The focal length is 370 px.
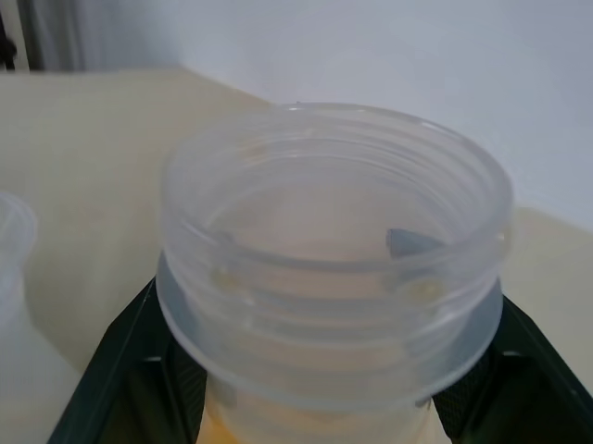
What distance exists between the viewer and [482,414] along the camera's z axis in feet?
0.222

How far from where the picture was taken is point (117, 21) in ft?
2.857

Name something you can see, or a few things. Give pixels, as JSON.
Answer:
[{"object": "clear flask", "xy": [333, 251]}]

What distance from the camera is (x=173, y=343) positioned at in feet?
0.217

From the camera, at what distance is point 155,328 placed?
0.217 ft
